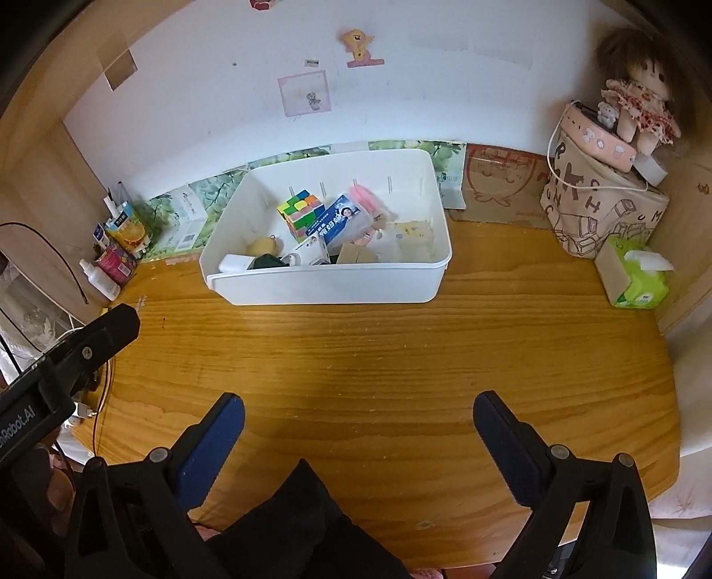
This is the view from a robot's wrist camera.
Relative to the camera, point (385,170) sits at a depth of 41.1 cm.
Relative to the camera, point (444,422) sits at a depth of 26.7 cm.
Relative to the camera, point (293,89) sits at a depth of 29.1 cm.
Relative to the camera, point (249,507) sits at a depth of 23.9 cm.
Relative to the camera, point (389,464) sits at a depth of 25.3 cm.
